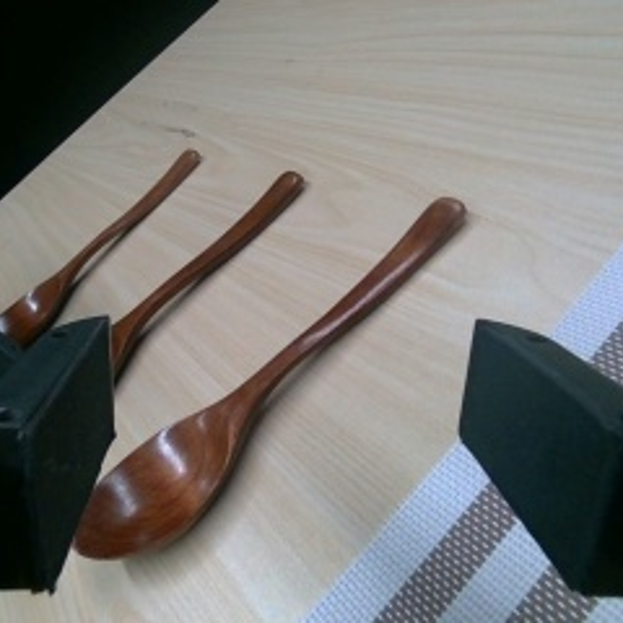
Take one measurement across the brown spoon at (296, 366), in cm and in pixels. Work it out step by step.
True span ≈ 17.8 cm
Endpoints: (88, 554), (462, 218)
Span in the image = √((462 - 88)² + (554 - 218)²) = 503 px
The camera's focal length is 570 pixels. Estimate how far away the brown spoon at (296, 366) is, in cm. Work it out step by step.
Distance from the camera = focal length · true span / span in the image = 570 · 17.8 / 503 = 20.2 cm
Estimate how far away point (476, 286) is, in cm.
19.2
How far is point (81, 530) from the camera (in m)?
0.194
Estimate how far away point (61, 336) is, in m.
0.094
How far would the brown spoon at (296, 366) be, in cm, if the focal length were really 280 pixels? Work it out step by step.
Distance from the camera = focal length · true span / span in the image = 280 · 17.8 / 503 = 9.9 cm
